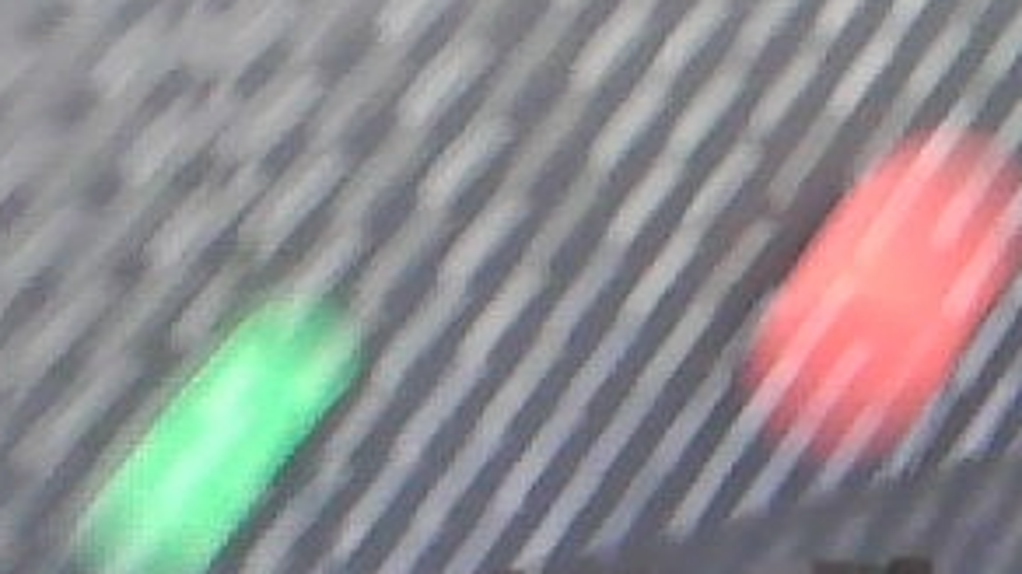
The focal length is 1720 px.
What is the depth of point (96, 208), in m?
0.316
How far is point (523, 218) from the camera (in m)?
0.335
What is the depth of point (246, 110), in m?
0.318
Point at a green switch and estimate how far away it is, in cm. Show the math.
Location: (239, 418)
Opposite edges: (169, 406), (271, 486)
Size in pixels = √((271 - 169)² + (486 - 406)²) = 130 px
Real size ≈ 2.5 cm
Distance from the camera = focal length × real size / size in pixels = 1720 × 2.5 / 130 = 33.1 cm
